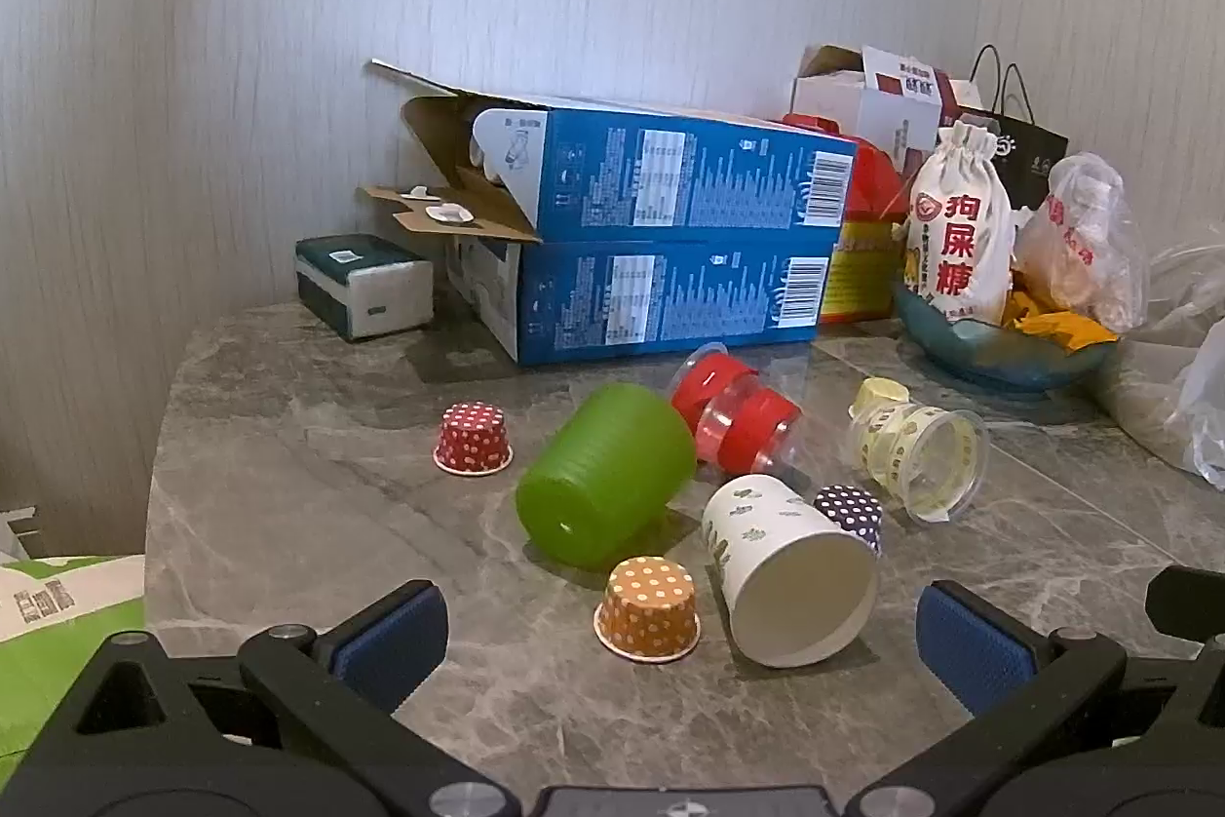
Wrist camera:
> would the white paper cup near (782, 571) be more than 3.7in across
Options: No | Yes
No
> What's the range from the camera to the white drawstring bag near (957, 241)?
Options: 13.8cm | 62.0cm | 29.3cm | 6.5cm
62.0cm
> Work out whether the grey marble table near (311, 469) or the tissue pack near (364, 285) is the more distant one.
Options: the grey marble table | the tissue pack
the tissue pack
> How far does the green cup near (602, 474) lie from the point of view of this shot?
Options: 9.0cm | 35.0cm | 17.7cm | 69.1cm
35.0cm
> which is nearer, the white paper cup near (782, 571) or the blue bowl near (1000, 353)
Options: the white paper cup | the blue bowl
the white paper cup
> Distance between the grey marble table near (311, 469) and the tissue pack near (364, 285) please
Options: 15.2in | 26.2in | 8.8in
8.8in
